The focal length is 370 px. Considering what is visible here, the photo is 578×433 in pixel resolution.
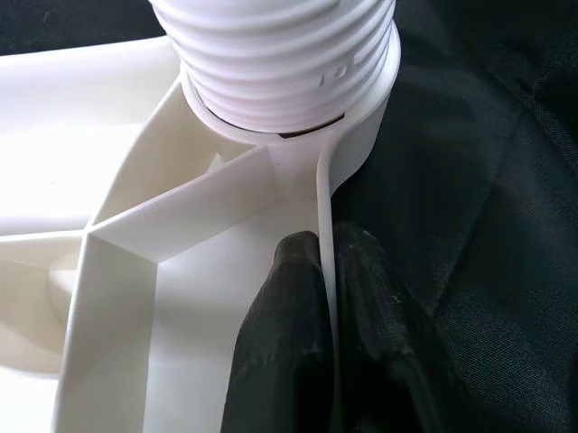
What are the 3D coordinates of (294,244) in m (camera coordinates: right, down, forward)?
(0.001, 0.006, 0.079)

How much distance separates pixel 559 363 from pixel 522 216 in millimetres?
44

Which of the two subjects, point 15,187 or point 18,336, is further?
point 15,187

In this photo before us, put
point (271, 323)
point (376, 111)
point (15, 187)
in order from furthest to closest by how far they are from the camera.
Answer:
point (15, 187), point (376, 111), point (271, 323)

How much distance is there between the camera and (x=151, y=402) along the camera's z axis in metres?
0.120

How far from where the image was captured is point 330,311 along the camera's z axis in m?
0.071

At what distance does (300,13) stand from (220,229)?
0.085 meters

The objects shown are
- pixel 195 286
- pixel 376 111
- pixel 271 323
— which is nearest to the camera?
pixel 271 323

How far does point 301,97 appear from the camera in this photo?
3.20 inches

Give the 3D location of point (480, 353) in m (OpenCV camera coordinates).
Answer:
(0.053, 0.039, 0.104)

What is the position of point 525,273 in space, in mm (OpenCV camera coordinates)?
(70, 18, 111)

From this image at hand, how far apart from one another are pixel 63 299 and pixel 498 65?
0.188 m

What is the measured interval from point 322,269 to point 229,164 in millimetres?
45

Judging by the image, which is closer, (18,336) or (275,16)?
(275,16)

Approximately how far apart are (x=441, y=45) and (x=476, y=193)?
0.218 ft

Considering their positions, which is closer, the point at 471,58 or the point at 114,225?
the point at 114,225

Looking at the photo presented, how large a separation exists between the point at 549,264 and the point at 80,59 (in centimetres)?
17.5

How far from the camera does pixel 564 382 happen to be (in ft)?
0.324

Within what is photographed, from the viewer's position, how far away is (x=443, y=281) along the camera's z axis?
0.112m

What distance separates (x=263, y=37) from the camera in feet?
0.220

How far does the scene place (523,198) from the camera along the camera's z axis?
4.75 inches

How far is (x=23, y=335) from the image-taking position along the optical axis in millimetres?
117

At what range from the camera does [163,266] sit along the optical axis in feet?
0.451
